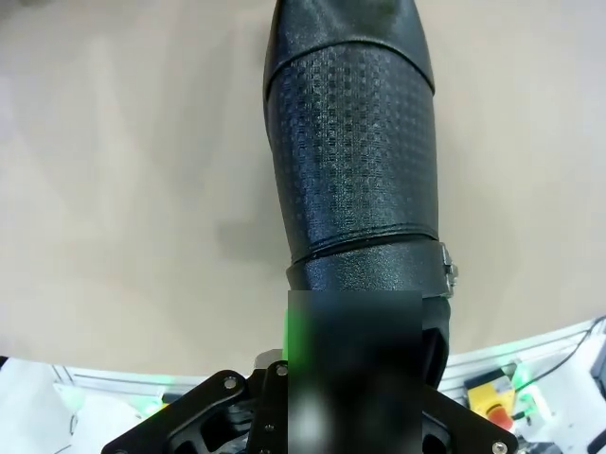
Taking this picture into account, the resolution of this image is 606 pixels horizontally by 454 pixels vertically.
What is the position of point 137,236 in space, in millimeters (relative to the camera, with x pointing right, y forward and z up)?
(-114, 220, -2)

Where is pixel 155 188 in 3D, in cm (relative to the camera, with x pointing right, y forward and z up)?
(-9.4, 20.6, 2.9)

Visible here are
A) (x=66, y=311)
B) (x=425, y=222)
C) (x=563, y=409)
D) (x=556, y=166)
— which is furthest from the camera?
(x=563, y=409)

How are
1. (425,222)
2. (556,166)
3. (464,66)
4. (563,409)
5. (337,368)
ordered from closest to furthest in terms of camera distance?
1. (337,368)
2. (425,222)
3. (464,66)
4. (556,166)
5. (563,409)

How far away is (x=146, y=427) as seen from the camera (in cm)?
7.9

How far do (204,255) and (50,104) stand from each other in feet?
0.51

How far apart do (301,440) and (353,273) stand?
51mm

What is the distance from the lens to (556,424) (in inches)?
15.67

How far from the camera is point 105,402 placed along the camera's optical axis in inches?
18.32

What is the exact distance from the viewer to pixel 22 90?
0.17 metres

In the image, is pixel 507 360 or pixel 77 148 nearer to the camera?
pixel 77 148

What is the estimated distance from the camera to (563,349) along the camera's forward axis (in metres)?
0.48

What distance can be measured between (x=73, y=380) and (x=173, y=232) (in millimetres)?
501

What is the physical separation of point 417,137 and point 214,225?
147 mm

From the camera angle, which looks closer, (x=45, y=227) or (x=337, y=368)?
(x=337, y=368)

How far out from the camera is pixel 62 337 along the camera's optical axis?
0.854ft

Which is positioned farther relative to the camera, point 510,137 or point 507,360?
point 507,360

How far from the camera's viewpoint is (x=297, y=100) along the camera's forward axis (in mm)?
108

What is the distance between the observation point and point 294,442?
3.10 inches

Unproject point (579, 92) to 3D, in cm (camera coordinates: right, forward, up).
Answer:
(20.5, 17.9, 10.5)

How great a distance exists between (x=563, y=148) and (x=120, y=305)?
36.4 centimetres

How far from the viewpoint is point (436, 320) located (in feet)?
0.36

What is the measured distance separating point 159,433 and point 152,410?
53.5cm
